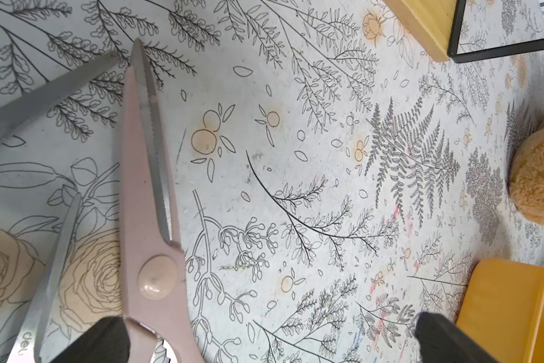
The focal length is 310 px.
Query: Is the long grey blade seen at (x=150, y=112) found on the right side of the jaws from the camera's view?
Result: No
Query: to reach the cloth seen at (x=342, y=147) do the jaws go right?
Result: Yes
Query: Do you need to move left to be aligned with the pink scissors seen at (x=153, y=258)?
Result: Yes
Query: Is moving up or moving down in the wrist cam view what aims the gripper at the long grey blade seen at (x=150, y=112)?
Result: Up
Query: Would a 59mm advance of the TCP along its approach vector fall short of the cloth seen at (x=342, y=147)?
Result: Yes
